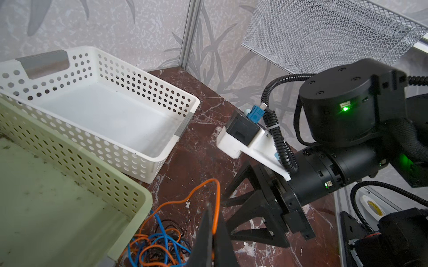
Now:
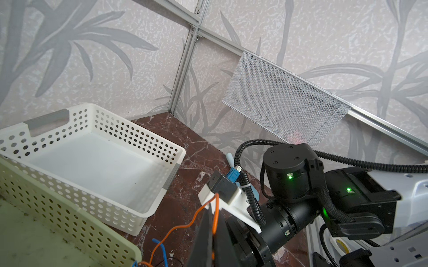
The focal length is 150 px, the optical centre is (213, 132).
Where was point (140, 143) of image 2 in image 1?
[149, 93]
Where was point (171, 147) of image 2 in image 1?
[183, 97]
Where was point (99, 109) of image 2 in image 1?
[101, 53]
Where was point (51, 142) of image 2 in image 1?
[55, 88]
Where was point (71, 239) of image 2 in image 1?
[82, 181]
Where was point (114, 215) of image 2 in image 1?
[123, 160]
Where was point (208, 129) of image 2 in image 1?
[223, 86]
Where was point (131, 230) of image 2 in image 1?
[144, 177]
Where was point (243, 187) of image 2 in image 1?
moved
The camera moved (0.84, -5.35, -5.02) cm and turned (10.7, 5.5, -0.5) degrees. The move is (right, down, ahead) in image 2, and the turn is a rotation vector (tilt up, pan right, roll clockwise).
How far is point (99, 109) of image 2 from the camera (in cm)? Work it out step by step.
Match in image 1: (101, 53)
Lens distortion: small, but non-square pixels can throw off triangulation
Depth ≈ 41.3 cm
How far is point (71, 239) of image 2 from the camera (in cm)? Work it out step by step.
Match in image 1: (82, 181)
Lens distortion: small, but non-square pixels can throw off triangulation
Depth ≈ 24.5 cm
